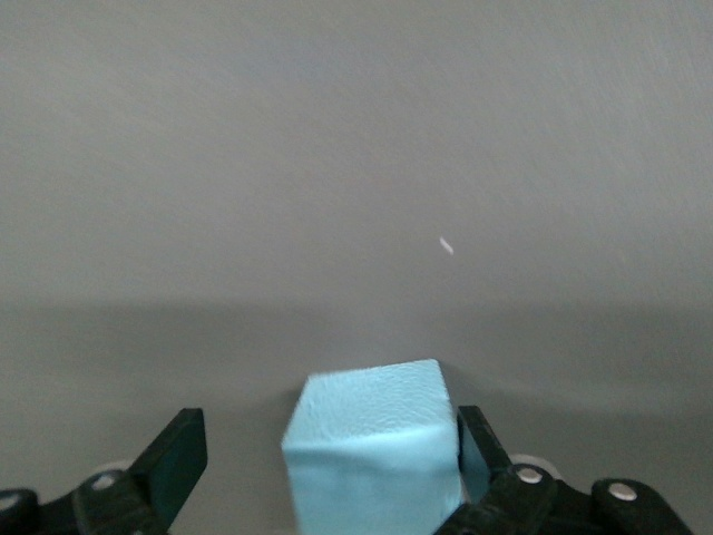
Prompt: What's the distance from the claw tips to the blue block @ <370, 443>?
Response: 2.8 centimetres.

